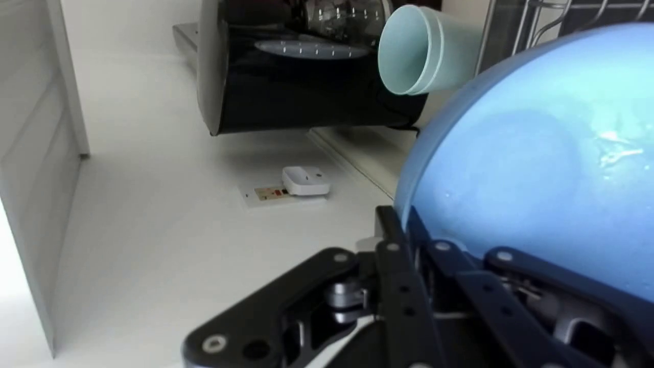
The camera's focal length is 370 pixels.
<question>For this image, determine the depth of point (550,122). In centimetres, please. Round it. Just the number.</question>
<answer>17</answer>
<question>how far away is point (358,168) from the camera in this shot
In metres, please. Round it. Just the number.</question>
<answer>0.61</answer>
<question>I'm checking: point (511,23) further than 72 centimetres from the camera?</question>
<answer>No.</answer>
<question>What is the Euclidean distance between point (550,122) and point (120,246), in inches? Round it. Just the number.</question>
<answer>16</answer>
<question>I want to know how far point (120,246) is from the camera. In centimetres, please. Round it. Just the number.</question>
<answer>40</answer>
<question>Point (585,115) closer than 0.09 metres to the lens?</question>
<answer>No.</answer>
